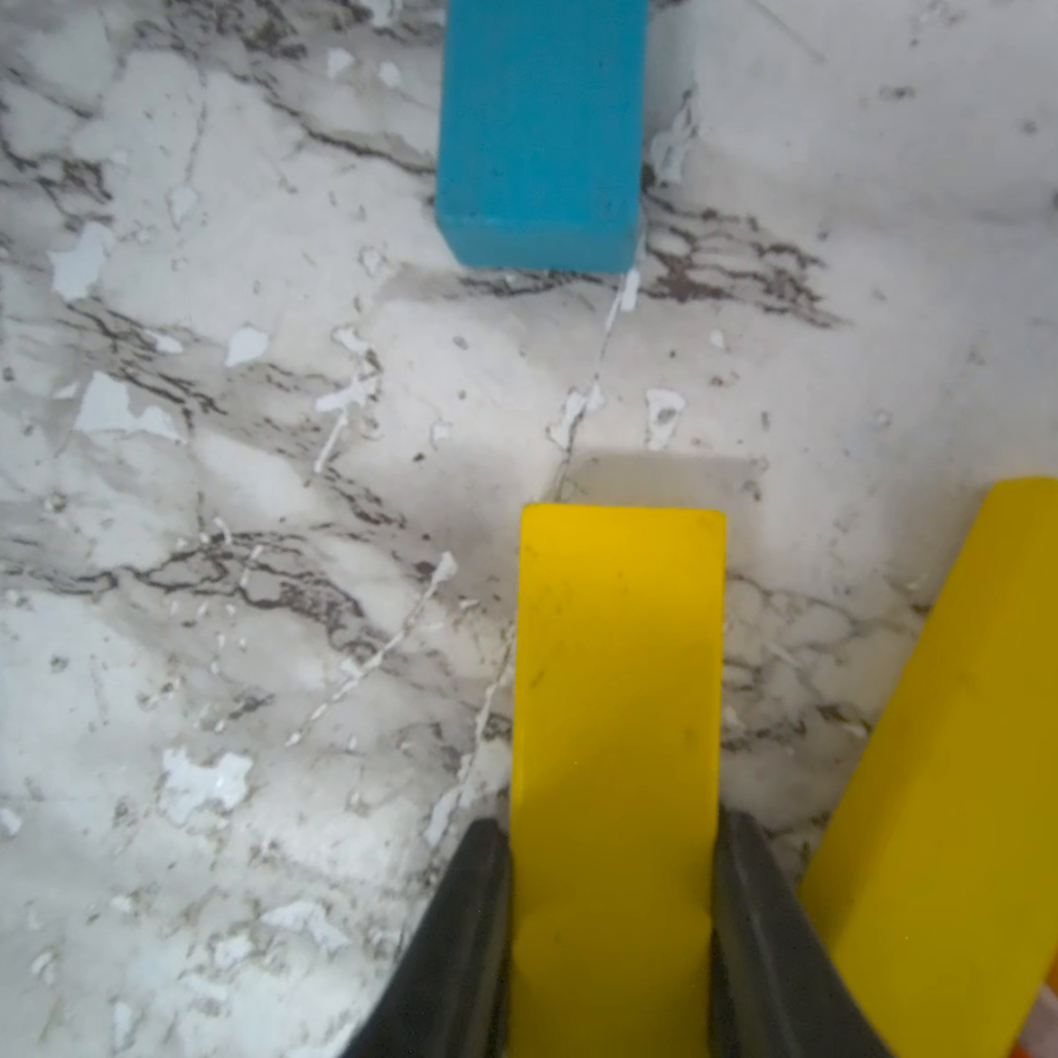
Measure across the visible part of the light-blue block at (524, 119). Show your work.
True size ≈ 2.9 cm
Edges: (441, 116), (642, 124)
Apparent size = √((642 − 441)² + (124 − 116)²) = 201 px
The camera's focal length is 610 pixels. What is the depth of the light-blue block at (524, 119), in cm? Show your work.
Depth = focal length × true size / apparent size = 610 × 2.9 / 201 = 8.8 cm
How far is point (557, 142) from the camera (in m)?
0.087
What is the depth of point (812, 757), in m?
0.101
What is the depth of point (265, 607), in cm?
10.2
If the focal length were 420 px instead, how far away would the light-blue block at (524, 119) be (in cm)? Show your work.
Depth = focal length × true size / apparent size = 420 × 2.9 / 201 = 6.1 cm
